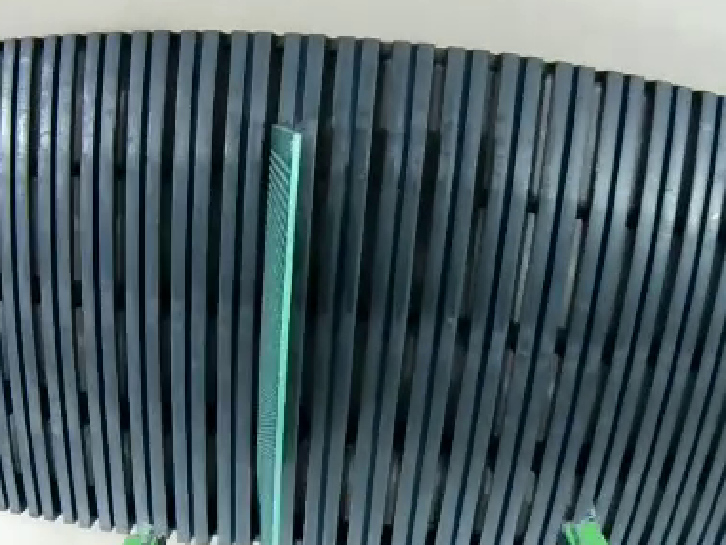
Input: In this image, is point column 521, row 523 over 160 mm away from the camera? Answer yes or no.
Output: yes
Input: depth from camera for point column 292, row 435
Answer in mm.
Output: 224 mm
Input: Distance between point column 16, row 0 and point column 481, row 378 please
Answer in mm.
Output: 211 mm
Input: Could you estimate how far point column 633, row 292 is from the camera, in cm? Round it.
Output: 20 cm
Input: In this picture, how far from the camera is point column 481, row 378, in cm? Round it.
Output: 22 cm
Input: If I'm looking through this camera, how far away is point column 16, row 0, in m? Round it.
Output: 0.22 m
